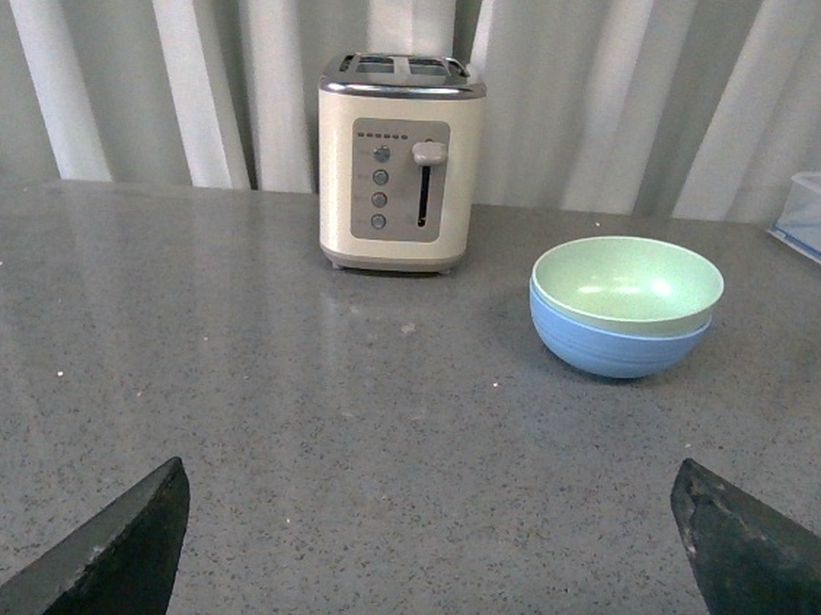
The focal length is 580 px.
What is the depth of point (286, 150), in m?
0.77
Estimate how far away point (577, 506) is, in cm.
33.8
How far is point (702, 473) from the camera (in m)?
0.10
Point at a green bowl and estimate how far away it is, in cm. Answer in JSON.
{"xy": [628, 284], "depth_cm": 50.3}
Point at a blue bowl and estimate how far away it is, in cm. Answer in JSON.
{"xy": [615, 346], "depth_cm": 40.8}
